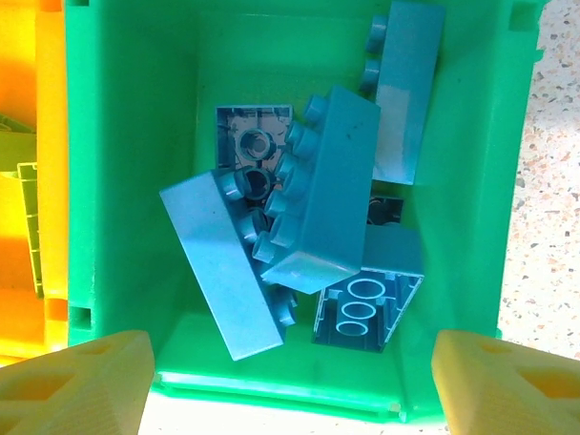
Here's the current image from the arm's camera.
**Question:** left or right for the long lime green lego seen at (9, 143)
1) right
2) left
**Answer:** 2

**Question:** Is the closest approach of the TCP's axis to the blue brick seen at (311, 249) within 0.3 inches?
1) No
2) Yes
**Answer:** 1

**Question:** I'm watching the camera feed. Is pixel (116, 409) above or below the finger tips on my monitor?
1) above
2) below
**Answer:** 2

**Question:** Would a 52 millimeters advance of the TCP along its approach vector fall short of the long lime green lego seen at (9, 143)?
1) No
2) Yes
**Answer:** 2

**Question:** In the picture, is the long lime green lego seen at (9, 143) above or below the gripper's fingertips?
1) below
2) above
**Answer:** 2

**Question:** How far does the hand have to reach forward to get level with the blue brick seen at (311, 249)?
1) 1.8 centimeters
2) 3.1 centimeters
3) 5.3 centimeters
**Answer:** 1

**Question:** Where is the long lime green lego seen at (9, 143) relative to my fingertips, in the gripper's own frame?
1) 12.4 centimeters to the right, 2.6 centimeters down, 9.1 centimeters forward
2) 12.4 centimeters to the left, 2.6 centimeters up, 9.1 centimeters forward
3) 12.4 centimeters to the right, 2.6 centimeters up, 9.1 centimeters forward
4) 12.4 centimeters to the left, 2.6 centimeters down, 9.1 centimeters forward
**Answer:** 2

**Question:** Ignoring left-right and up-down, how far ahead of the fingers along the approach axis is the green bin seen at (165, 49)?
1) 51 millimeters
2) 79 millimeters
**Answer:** 2

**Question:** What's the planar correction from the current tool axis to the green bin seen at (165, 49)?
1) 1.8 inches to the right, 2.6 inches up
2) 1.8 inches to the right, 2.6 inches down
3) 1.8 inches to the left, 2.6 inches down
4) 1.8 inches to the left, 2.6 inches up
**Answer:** 4

